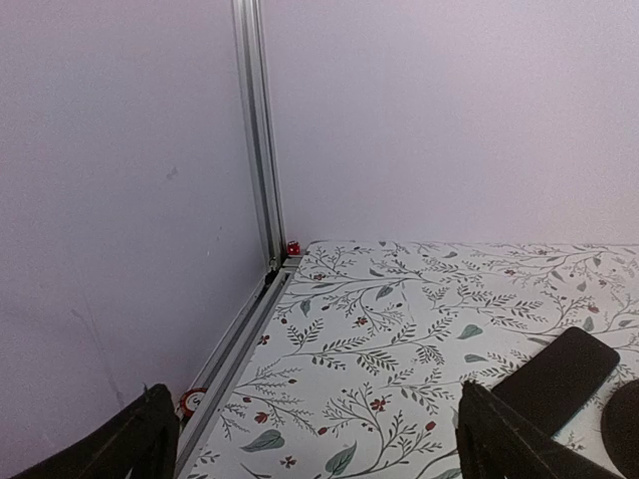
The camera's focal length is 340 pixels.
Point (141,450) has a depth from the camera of 7cm.
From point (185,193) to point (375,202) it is 28cm.
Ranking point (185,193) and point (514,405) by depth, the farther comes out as point (185,193).
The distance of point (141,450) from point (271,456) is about 18cm.
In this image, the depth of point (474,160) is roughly 45cm.
